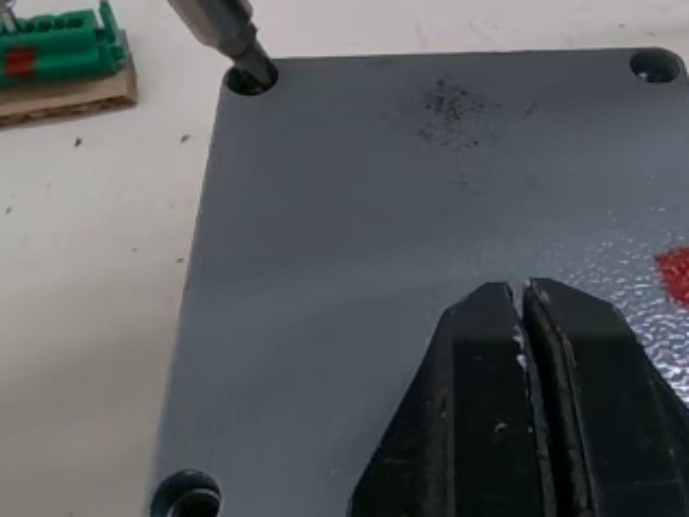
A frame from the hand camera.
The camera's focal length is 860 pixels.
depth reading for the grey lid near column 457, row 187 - 11.9 centimeters
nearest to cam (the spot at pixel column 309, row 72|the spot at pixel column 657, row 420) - The spot at pixel column 657, row 420
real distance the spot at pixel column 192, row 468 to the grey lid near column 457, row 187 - 5.1 centimeters
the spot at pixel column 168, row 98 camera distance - 21.4 centimeters
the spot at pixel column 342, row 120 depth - 12.8 centimeters
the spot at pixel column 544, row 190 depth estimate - 11.7 centimeters
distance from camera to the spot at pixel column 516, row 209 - 11.6 centimeters
